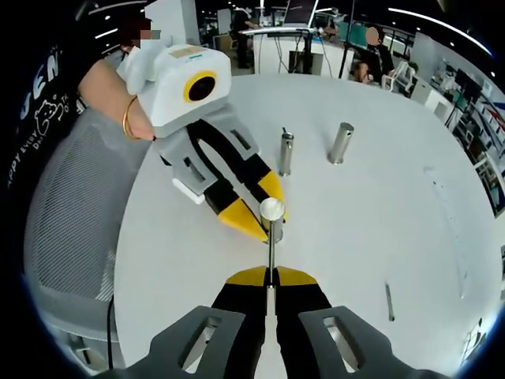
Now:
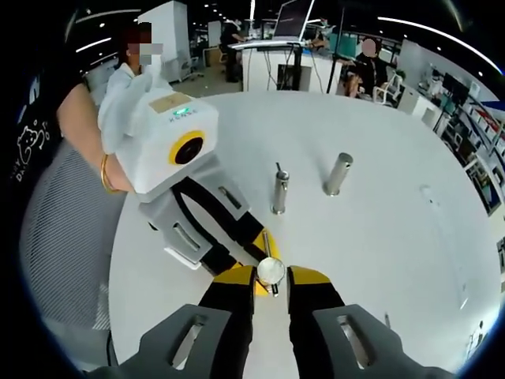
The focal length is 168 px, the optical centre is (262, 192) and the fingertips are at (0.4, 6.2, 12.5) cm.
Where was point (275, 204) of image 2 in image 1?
[281, 166]
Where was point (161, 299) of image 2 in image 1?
[167, 249]
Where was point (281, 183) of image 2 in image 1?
[286, 143]
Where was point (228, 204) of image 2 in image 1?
[238, 144]
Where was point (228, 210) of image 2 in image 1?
[237, 150]
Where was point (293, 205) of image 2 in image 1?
[298, 168]
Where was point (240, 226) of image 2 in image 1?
[247, 167]
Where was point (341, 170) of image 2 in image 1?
[343, 138]
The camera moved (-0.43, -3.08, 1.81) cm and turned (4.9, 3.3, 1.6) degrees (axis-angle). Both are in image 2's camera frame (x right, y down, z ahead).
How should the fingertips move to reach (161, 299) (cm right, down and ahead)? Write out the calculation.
Match in image 1: (167, 249)
Lens distortion: too large to triangulate
Estimated depth ≈ 13.4 cm
Right of the camera ≈ -11.4 cm
Down from the camera ≈ 12.0 cm
Offset = (right, down, depth) - fingertips = (-11.4, 12.0, 13.4) - (0.4, 6.2, 12.5) = (-11.8, 5.8, 0.9) cm
Between the fingers? no
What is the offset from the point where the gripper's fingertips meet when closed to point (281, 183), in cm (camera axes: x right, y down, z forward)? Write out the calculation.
Match in image 1: (286, 143)
Lens distortion: too large to triangulate
Estimated depth ≈ 16.0 cm
Right of the camera = (x - centre x) * depth / focal length = (281 - 262) * 16.0 / 168 = 1.8 cm
Down from the camera = (y - centre y) * depth / focal length = (183 - 192) * 16.0 / 168 = -0.9 cm
Offset = (right, down, depth) - fingertips = (1.8, -0.9, 16.0) - (0.4, 6.2, 12.5) = (1.4, -7.1, 3.5) cm
Between the fingers? no
